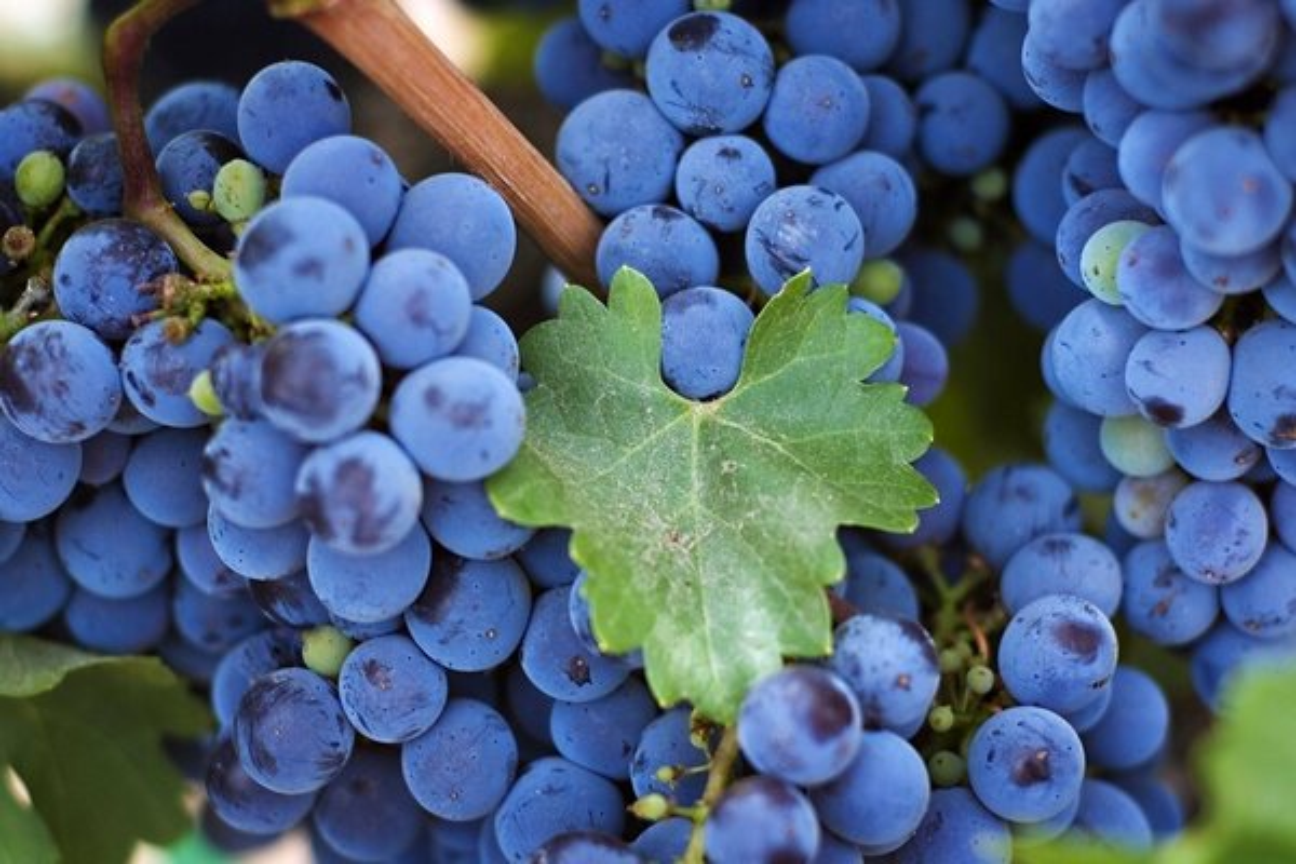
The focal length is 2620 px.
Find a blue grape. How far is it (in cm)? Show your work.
Position in the image: (459, 417)
Edge pixels: (392, 400), (521, 435)
Size in the image = sqrt((521 - 392)**2 + (435 - 400)**2) = 134 px
True size ~ 1.4 cm
Depth = focal length * true size / size in the image = 2620 * 1.4 / 134 = 27.4 cm
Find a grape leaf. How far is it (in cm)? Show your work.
Position in the image: (713, 482)
Edge pixels: (528, 422), (908, 530)
Size in the image = sqrt((908 - 528)**2 + (530 - 422)**2) = 395 px
True size ~ 4.6 cm
Depth = focal length * true size / size in the image = 2620 * 4.6 / 395 = 30.5 cm
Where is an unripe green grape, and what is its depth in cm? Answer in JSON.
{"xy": [1107, 258], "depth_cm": 29.9}
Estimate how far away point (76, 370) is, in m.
0.29
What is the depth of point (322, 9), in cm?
28.5
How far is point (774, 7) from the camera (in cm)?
33.7
